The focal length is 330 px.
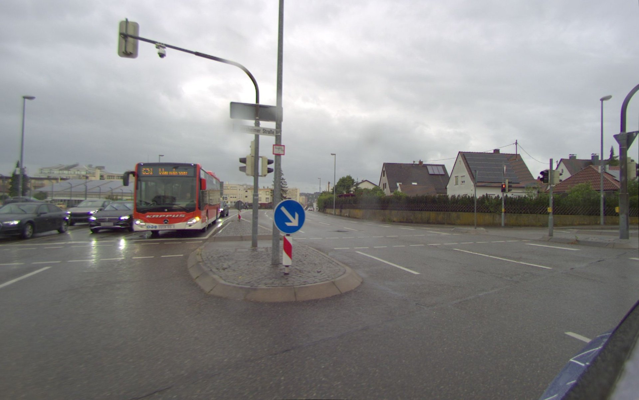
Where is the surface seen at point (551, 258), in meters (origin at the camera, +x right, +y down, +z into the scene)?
(5.78, 1.47, 8.08)

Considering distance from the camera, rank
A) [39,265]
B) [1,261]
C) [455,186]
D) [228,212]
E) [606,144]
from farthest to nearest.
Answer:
[455,186] > [228,212] > [606,144] > [1,261] > [39,265]

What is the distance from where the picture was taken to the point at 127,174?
40.9ft

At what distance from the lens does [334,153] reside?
45078mm

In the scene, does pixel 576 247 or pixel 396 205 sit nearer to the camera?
pixel 576 247

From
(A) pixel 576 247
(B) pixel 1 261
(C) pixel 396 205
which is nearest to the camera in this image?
(B) pixel 1 261

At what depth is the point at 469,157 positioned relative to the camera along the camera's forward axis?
1829 inches

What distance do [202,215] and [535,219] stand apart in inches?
833

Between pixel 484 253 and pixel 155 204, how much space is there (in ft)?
40.8

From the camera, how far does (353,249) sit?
947cm

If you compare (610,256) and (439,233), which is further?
(439,233)

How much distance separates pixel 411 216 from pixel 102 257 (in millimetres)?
22988

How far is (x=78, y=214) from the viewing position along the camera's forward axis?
1980cm

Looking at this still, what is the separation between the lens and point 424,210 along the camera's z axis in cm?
2640

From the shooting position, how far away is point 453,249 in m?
9.77

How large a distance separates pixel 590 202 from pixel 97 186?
41883 millimetres

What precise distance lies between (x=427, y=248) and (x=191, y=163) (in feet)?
31.4

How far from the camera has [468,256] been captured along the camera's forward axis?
8.52 meters

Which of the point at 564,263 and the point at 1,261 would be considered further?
the point at 1,261

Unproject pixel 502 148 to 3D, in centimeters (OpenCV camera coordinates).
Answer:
(2714, -668, 4798)

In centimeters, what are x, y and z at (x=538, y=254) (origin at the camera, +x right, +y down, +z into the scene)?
(595, 148, 878)

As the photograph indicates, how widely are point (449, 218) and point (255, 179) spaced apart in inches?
745

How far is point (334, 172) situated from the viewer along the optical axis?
44887mm
